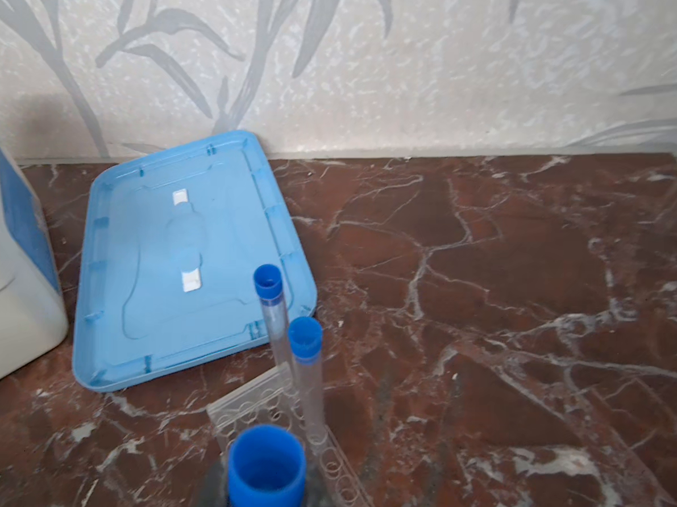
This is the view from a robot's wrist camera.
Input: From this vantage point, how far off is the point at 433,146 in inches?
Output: Somewhere near 22 inches.
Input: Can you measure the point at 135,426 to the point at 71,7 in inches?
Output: It's about 19 inches.
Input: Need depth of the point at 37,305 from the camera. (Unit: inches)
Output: 12 inches, roughly.
